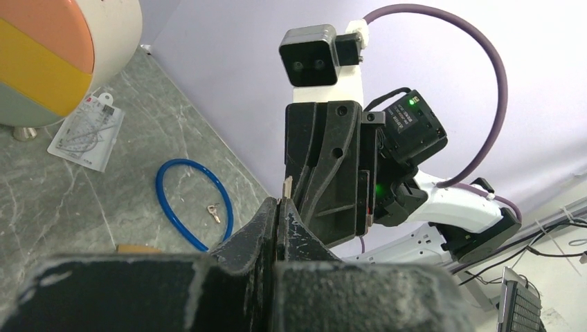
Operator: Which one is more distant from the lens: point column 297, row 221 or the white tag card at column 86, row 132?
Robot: the white tag card at column 86, row 132
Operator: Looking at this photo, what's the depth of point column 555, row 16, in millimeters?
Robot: 616 mm
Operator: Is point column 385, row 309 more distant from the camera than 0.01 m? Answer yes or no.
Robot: yes
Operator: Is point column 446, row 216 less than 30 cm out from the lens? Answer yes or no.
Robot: no
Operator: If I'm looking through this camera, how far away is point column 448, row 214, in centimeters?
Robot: 41.0 cm
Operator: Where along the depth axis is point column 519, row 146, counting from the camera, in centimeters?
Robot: 71.2 cm
